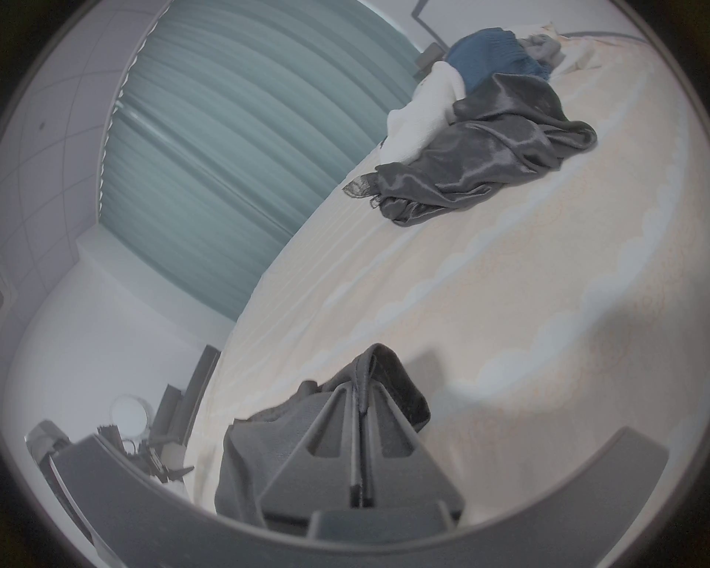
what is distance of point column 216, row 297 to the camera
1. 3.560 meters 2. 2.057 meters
2.
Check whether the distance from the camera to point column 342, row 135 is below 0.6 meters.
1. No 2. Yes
1.
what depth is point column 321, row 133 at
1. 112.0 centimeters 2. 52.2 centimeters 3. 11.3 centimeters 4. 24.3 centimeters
1.
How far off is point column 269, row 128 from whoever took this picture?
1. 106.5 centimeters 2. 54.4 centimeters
1.
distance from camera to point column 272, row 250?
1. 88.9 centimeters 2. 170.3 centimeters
2.
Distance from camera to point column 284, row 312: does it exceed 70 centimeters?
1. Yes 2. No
2.
